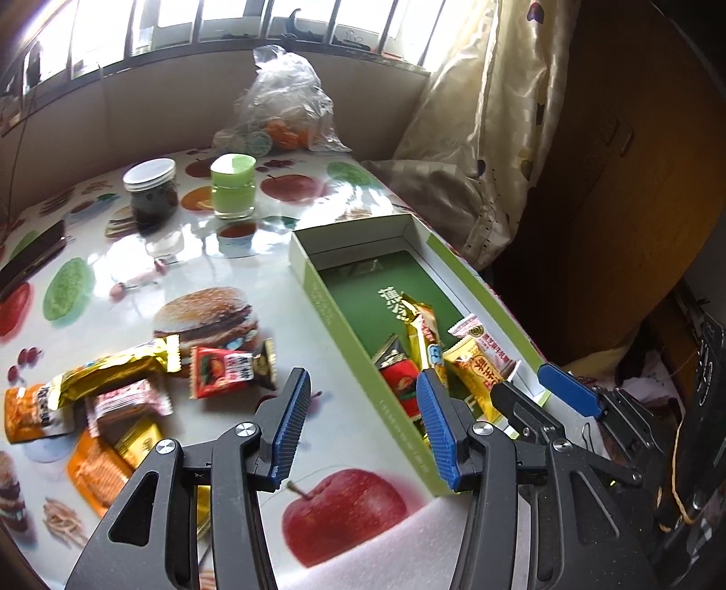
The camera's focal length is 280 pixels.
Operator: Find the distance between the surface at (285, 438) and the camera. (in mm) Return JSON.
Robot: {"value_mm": 80}
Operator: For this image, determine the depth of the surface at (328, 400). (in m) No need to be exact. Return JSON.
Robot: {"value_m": 0.19}
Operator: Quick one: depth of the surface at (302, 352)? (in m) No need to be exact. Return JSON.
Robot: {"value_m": 0.21}
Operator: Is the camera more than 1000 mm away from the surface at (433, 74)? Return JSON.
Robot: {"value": false}
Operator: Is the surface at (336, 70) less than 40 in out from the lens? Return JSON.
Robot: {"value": true}
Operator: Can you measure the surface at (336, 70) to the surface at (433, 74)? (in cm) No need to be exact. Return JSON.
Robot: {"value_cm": 27}
